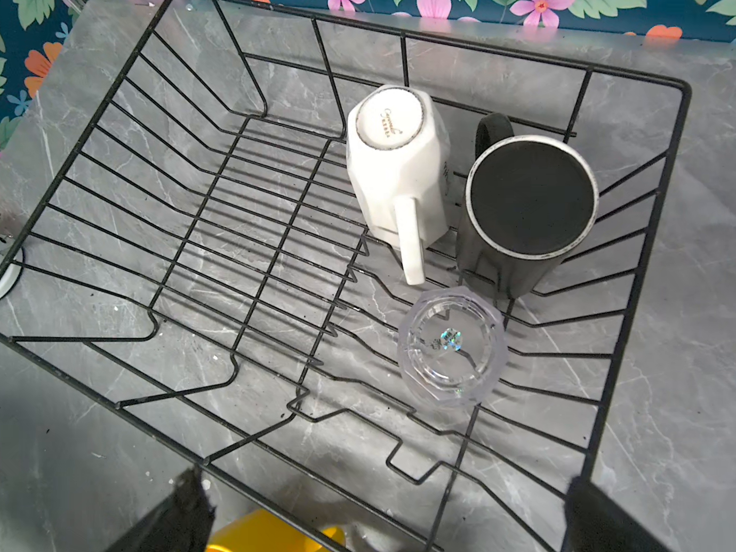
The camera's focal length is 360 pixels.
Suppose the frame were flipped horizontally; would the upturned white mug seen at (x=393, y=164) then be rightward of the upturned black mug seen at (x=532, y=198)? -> yes
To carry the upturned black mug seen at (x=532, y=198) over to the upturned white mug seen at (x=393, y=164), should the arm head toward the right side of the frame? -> no
